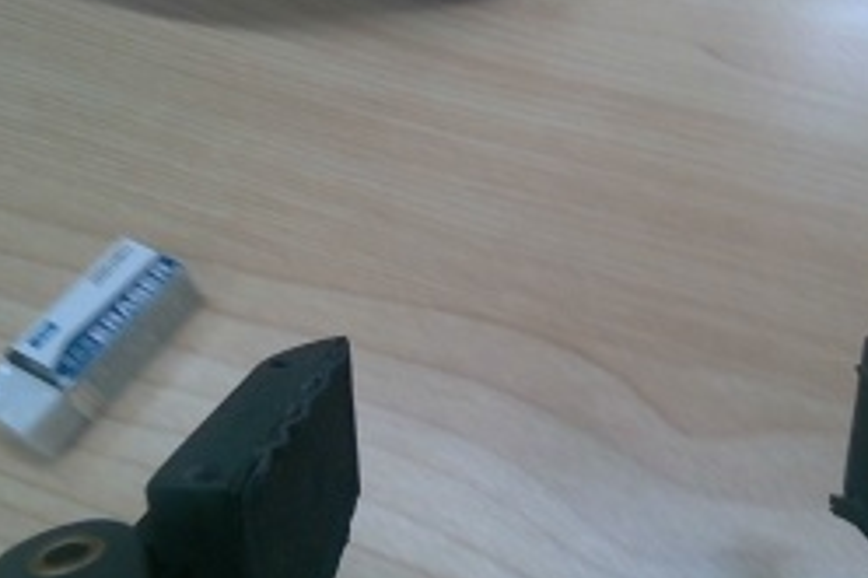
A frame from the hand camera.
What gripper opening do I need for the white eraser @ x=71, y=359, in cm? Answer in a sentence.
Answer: The span of the white eraser @ x=71, y=359 from edge to edge is 2.0 cm.
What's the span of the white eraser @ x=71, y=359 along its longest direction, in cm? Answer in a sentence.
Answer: The estimated length of the white eraser @ x=71, y=359 is 4.2 cm.
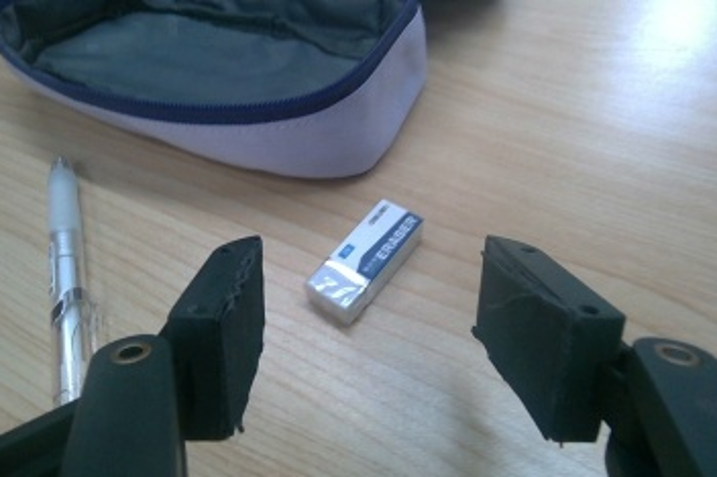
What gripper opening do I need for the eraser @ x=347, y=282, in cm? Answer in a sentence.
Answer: The span of the eraser @ x=347, y=282 from edge to edge is 1.9 cm.
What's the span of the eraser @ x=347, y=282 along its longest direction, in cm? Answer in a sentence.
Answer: The estimated length of the eraser @ x=347, y=282 is 4.5 cm.
